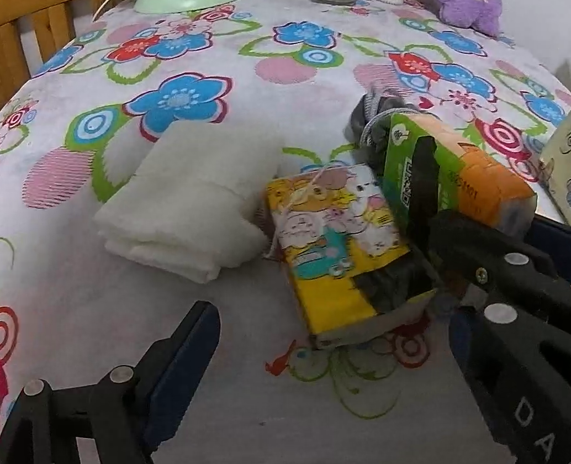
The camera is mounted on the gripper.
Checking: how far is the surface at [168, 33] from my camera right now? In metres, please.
approximately 0.328 meters
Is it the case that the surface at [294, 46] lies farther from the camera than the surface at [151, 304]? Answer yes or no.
yes
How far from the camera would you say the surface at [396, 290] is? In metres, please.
approximately 0.118 meters
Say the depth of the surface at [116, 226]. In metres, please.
approximately 0.138 meters
